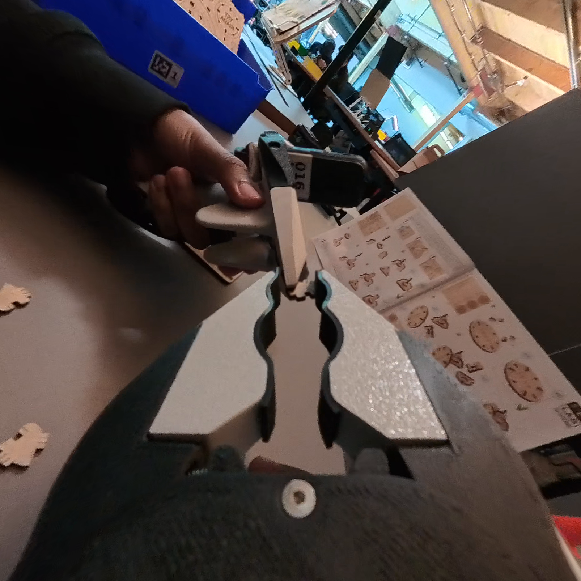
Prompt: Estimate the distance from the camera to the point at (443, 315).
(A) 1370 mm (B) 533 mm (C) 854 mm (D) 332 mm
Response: D

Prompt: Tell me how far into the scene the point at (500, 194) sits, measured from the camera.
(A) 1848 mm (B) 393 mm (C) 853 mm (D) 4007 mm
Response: B

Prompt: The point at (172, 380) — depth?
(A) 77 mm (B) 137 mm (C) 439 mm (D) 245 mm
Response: A

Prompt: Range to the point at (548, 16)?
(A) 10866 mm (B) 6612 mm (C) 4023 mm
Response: C

